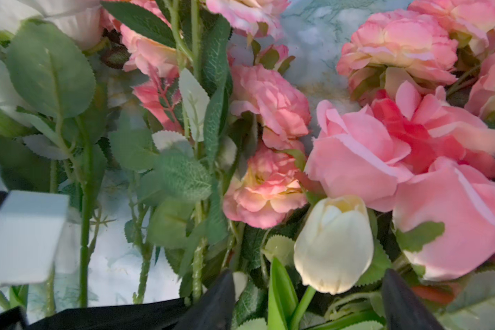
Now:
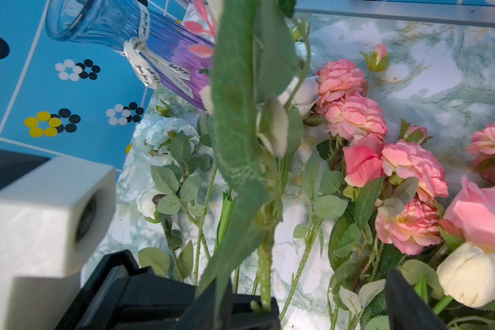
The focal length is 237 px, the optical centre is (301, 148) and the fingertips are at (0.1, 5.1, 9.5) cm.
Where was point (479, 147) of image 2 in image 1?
[348, 62]
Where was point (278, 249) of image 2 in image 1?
[118, 266]
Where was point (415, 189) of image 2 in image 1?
[258, 130]
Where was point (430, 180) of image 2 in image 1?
[276, 114]
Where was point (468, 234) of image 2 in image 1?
[329, 185]
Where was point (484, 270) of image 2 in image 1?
[345, 237]
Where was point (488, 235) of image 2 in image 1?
[355, 180]
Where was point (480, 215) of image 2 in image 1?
[341, 155]
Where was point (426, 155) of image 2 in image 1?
[270, 77]
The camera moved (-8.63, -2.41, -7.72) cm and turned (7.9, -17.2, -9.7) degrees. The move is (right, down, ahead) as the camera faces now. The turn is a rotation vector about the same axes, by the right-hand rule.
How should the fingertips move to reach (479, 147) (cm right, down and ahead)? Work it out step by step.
In image 1: (348, 62)
Lens distortion: small
Corrected for the turn = (348, 62) rotated by (-7.9, 17.2, 9.7) degrees = (438, 106)
Parallax in x = 438 - 479 = -41 px
Pixels from centre = 438 - 301 = 137 px
Depth = (focal length · move right - pixels from centre · move ahead) / parallax = (237 · (-8.63) - 137 · (-7.72)) / (-41) = (-2045.31 - (-1057.64)) / (-41) = -987.67 / (-41) = 24.1 cm
Right of the camera = (x - centre x) · depth / focal length = (479 - 301) · 24.1 / 237 = 18.1 cm
Down from the camera = (y - centre y) · depth / focal length = (147 - 148) · 24.1 / 237 = -0.1 cm
Offset = (right, down, depth) - fingertips = (18.1, -0.1, 24.1) - (0.1, 5.1, 9.5) = (18.0, -5.2, 14.6) cm
Between the fingers? no
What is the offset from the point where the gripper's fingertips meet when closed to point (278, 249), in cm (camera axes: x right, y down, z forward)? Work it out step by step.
In image 1: (118, 266)
Lens distortion: small
Corrected for the turn = (118, 266) rotated by (-7.9, 17.2, 9.7) degrees = (188, 260)
Parallax in x = 188 - 278 = -90 px
Pixels from centre = 188 - 301 = -113 px
Depth = (focal length · move right - pixels from centre · move ahead) / parallax = (237 · (-8.63) - (-113) · (-7.72)) / (-90) = (-2045.31 - 872.36) / (-90) = -2917.67 / (-90) = 32.4 cm
Right of the camera ≈ -3.2 cm
Down from the camera ≈ 13.0 cm
Offset = (right, down, depth) - fingertips = (-3.2, 13.0, 32.4) - (0.1, 5.1, 9.5) = (-3.3, 7.9, 22.9) cm
Between the fingers? no
